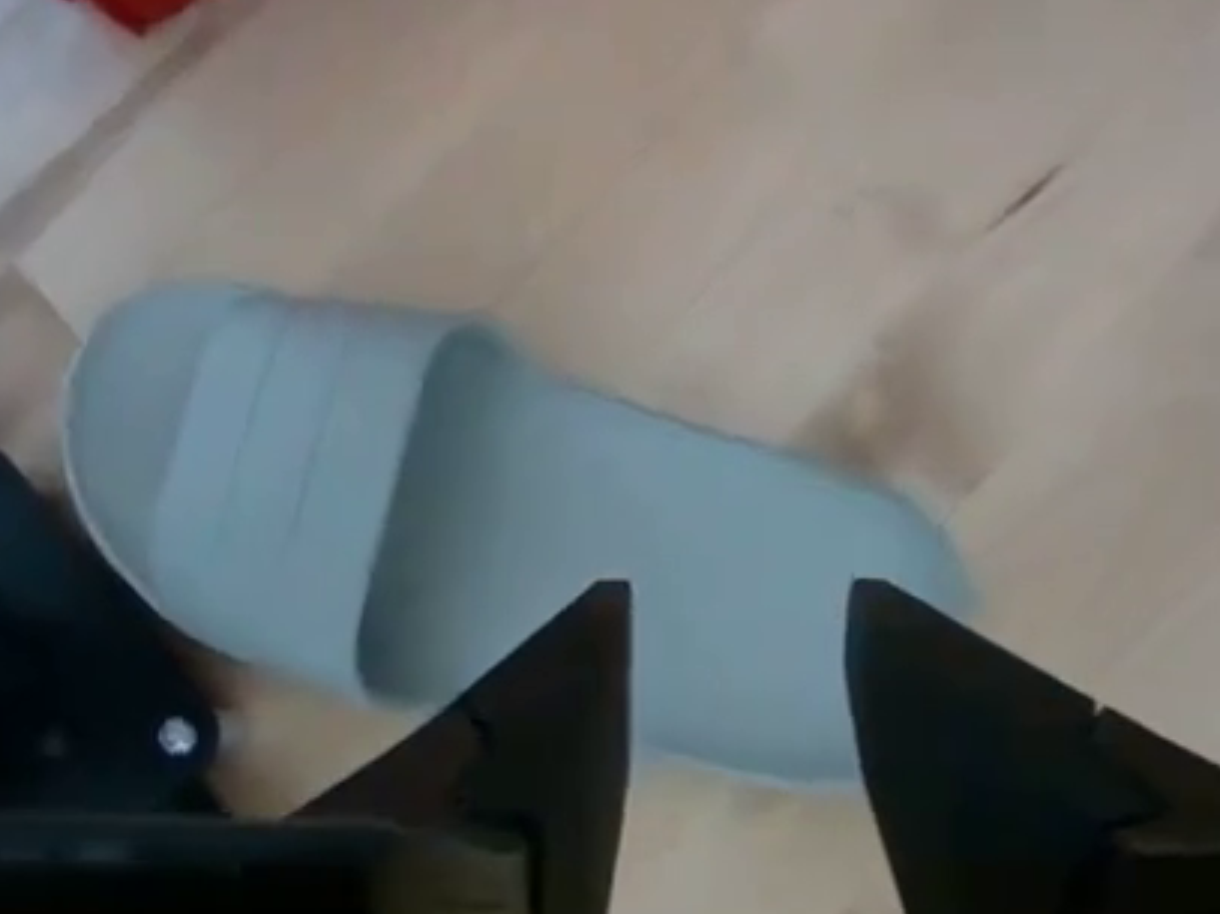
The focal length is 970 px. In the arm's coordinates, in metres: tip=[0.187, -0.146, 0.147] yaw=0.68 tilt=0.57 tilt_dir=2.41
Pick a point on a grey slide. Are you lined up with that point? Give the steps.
Grey slide: pixel (358, 486)
Spot straight below the gripper: (722, 638)
Offset right in the picture ≈ -0.081 m
Offset up in the picture ≈ 0.033 m
Picture right, in the arm's axes = (cos(yaw), sin(yaw)) = (cos(0.68), sin(0.68)) = (0.778, 0.629)
Picture up, in the arm's axes = (-sin(yaw), cos(yaw)) = (-0.629, 0.778)
Move = offset right × picture right + offset up × picture up = -0.081 × (0.778, 0.629) + 0.033 × (-0.629, 0.778) = (-0.084, -0.025) m
Goal = tip + move = (0.187, -0.146) + (-0.084, -0.025) = (0.103, -0.171) m
Length of the move = √((-0.084)² + (-0.025)²) = 0.088 m
Lined up (within 0.02 m)? 0.088 ≥ 0.02, so no
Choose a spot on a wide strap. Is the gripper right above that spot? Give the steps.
Wide strap: pixel (310, 370)
Spot straight below the gripper: (722, 638)
Offset right in the picture ≈ -0.097 m
Offset up in the picture ≈ 0.063 m
Picture right, in the arm's axes = (cos(yaw), sin(yaw)) = (cos(0.68), sin(0.68)) = (0.778, 0.629)
Picture up, in the arm's axes = (-sin(yaw), cos(yaw)) = (-0.629, 0.778)
Move = offset right × picture right + offset up × picture up = -0.097 × (0.778, 0.629) + 0.063 × (-0.629, 0.778) = (-0.115, -0.012) m
Goal = tip + move = (0.187, -0.146) + (-0.115, -0.012) = (0.072, -0.158) m
Length of the move = √((-0.115)² + (-0.012)²) = 0.116 m
Lined up (within 0.02 m)? 0.116 ≥ 0.02, so no
